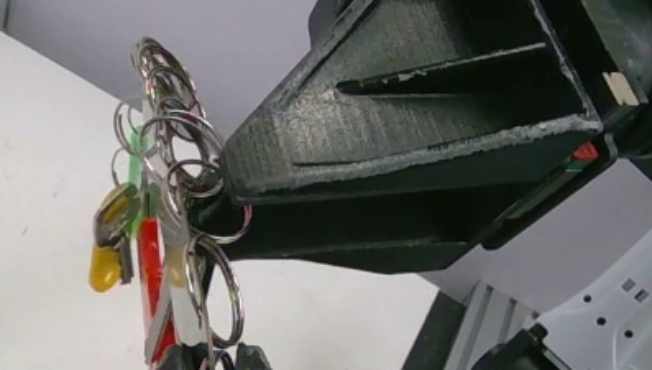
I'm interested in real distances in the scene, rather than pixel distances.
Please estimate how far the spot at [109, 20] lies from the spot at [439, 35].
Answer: Best guess: 79.8 cm.
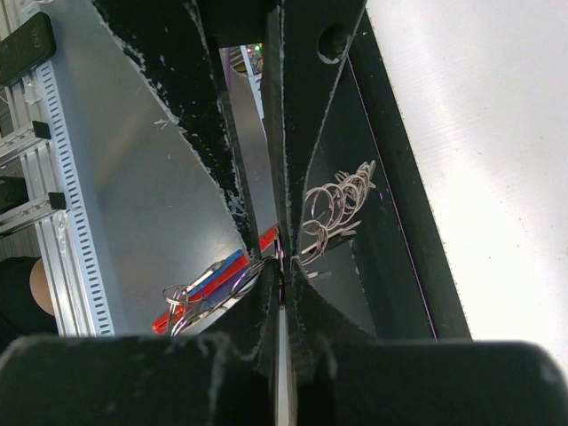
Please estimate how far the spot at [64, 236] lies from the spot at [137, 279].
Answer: Best guess: 16.8 cm.
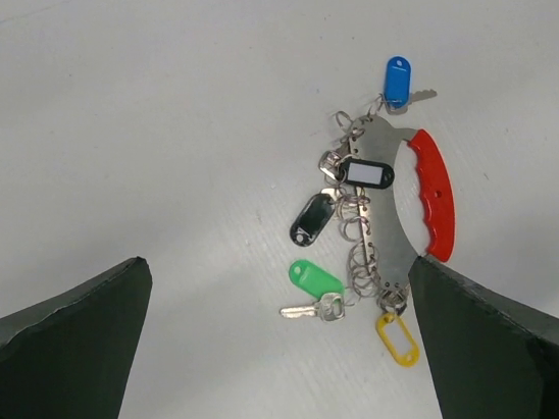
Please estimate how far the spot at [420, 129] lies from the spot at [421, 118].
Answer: Best guess: 1.2 cm.
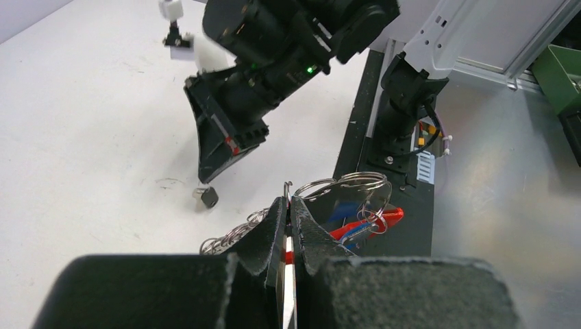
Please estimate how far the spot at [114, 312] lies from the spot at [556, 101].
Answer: Best guess: 82.5 cm.
